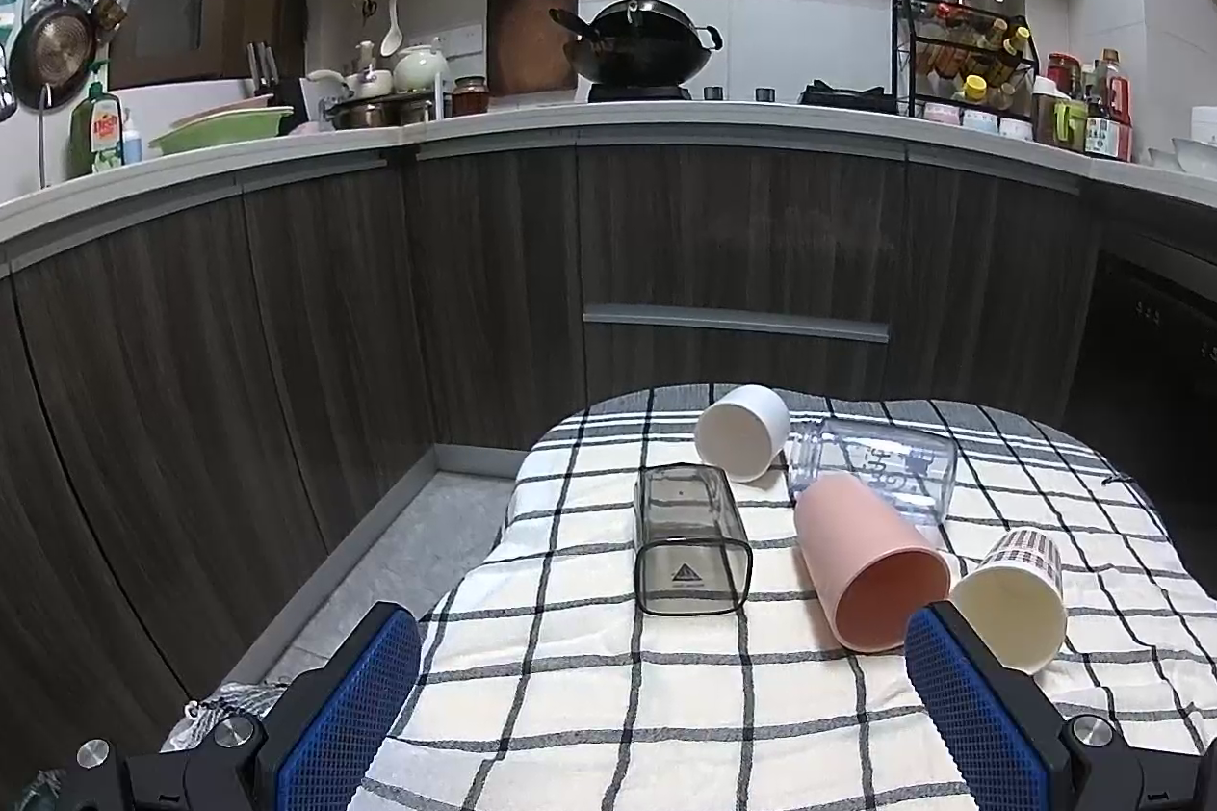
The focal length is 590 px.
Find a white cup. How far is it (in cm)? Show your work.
Position in the image: (741, 431)
Edge pixels: (717, 466), (770, 390)
Size in the image = √((770 − 717)² + (466 − 390)²) = 93 px
True size ≈ 7.7 cm
Depth = focal length × true size / size in the image = 590 × 7.7 / 93 = 48.8 cm
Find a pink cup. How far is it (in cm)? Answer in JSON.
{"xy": [907, 578], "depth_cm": 31.2}
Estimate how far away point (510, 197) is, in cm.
105.1
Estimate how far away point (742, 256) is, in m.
1.039
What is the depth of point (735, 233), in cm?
102.1
